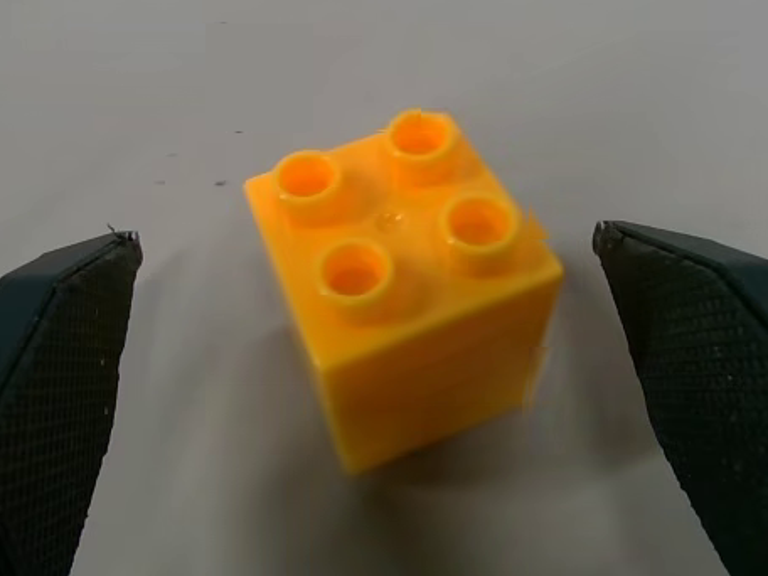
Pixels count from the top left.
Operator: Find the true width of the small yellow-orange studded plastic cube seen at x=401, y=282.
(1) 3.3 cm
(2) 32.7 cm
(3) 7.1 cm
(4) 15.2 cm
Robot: 1
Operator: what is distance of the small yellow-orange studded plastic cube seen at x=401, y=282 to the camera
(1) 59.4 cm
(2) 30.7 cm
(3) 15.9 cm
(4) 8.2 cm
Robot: 4
